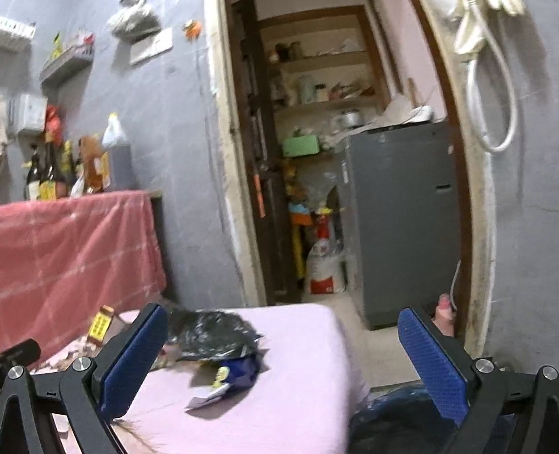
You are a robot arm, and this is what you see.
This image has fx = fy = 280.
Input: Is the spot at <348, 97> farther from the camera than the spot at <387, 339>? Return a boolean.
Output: true
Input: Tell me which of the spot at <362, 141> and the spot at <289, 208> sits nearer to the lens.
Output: spot at <362, 141>
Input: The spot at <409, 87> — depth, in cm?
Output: 133
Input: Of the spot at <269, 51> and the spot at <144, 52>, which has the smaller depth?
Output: spot at <144, 52>
